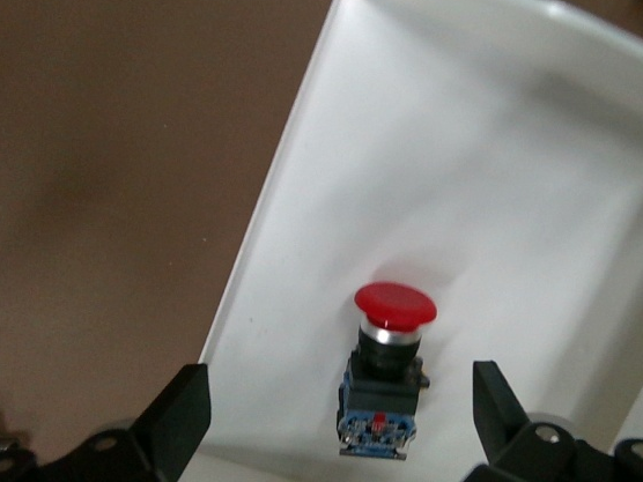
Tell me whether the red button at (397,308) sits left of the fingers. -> no
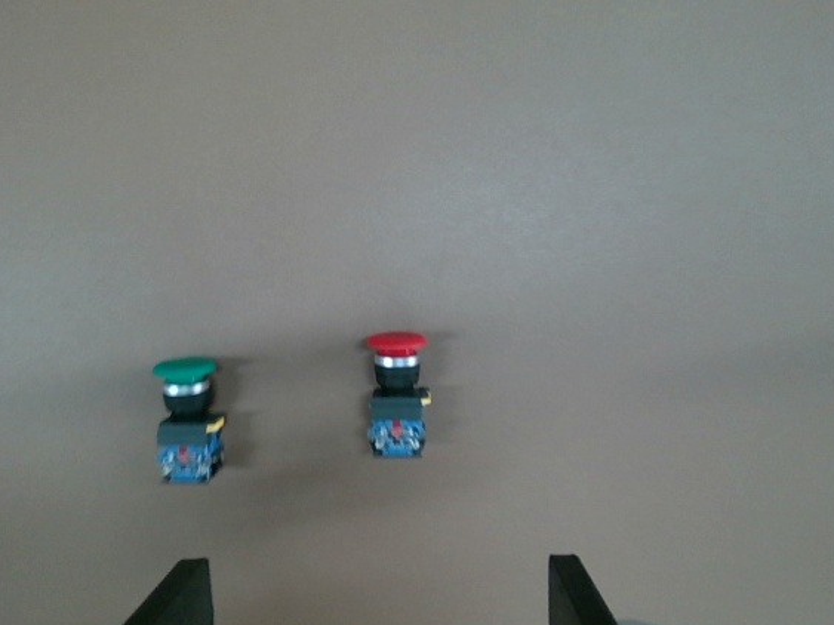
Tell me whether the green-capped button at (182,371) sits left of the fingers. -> yes
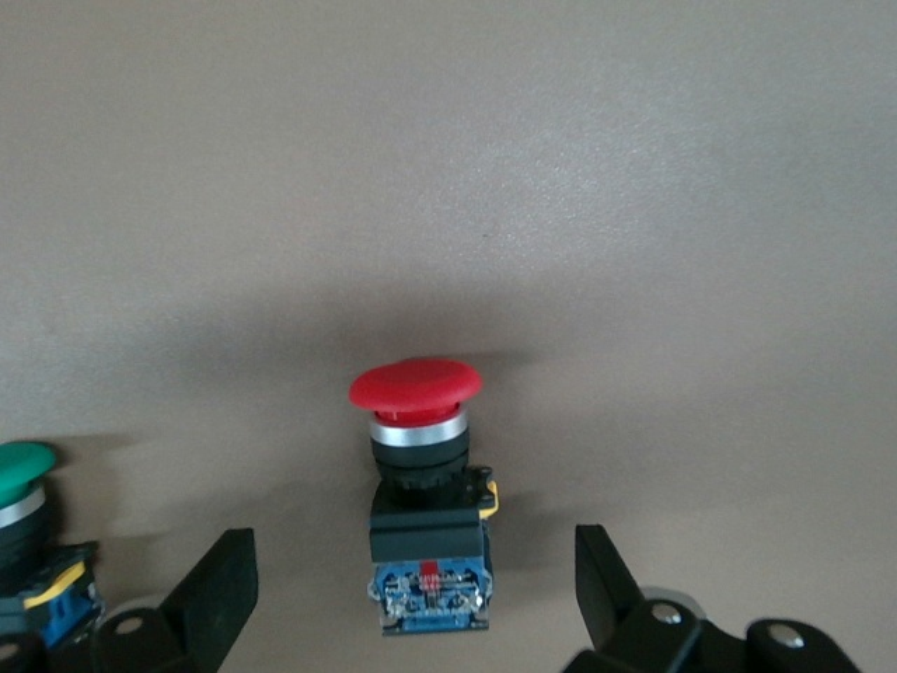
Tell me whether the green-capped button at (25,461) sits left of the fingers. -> yes
